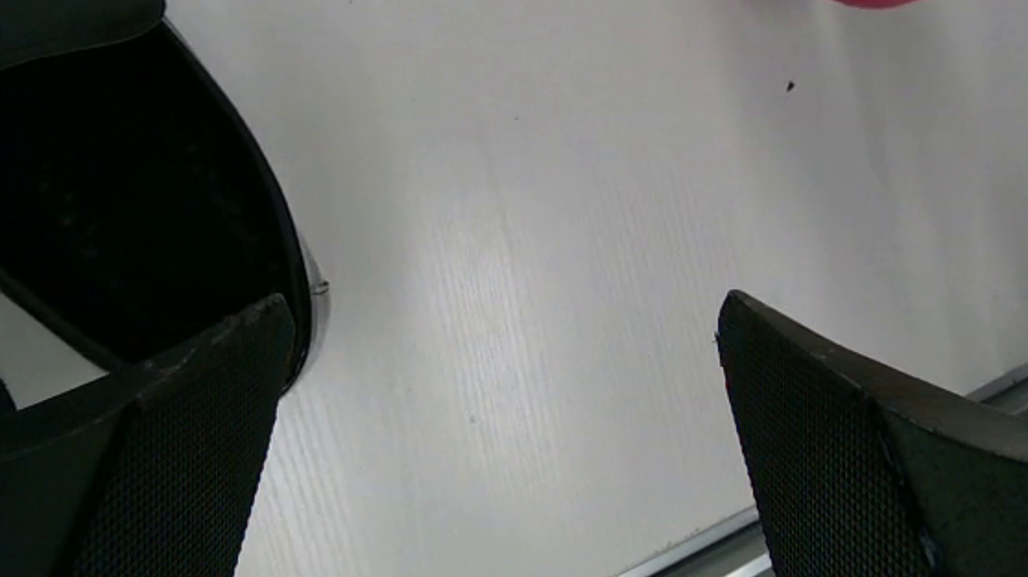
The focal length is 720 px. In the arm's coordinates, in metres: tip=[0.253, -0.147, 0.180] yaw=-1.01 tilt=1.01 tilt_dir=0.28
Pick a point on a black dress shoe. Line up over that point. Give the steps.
Black dress shoe: pixel (87, 164)
Spot straight below the gripper: (341, 290)
Error right in the image ≈ -0.093 m
Error up in the image ≈ 0.044 m
Image right, in the arm's axes = (cos(yaw), sin(yaw)) = (cos(-1.01), sin(-1.01)) = (0.532, -0.847)
Image up, in the arm's axes = (-sin(yaw), cos(yaw)) = (0.847, 0.532)
Move = error right × image right + error up × image up = -0.093 × (0.532, -0.847) + 0.044 × (0.847, 0.532) = (-0.012, 0.102) m
Target = tip + move = (0.253, -0.147) + (-0.012, 0.102) = (0.241, -0.045) m
Length of the move = √((-0.012)² + 0.102²) = 0.103 m
Lined up to begin with (within 0.02 m)? 0.103 ≥ 0.02, so no
